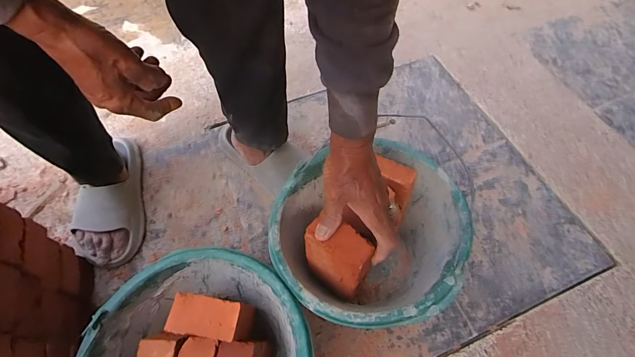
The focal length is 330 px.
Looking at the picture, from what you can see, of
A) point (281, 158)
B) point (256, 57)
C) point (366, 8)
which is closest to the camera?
point (366, 8)

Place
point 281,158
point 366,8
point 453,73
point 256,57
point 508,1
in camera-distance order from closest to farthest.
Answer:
point 366,8 < point 256,57 < point 281,158 < point 453,73 < point 508,1

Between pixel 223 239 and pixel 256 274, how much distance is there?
221 mm

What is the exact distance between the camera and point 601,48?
0.85m

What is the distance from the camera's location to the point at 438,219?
506mm

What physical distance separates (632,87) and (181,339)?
41.80 inches

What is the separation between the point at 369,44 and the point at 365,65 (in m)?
0.02

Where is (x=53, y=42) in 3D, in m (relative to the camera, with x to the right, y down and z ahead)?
(-0.231, -0.119, 0.292)

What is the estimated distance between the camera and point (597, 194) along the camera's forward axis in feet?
2.15

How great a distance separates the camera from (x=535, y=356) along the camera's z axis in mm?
522

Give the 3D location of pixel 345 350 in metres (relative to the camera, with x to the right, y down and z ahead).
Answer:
(0.045, 0.276, 0.538)

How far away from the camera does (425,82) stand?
2.687 feet

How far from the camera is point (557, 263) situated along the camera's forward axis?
0.59m

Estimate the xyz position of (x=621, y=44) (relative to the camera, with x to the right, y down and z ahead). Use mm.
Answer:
(773, -340, 850)

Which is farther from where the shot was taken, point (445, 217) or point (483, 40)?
point (483, 40)

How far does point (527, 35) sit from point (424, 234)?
0.70 m

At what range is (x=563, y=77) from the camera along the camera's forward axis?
0.81 meters

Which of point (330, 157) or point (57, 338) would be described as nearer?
point (330, 157)

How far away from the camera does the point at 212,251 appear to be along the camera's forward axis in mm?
440

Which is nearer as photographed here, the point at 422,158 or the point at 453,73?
the point at 422,158

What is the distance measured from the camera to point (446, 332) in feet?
1.79

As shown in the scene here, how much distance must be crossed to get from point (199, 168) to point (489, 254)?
1.956 feet

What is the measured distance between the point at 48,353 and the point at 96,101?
338mm
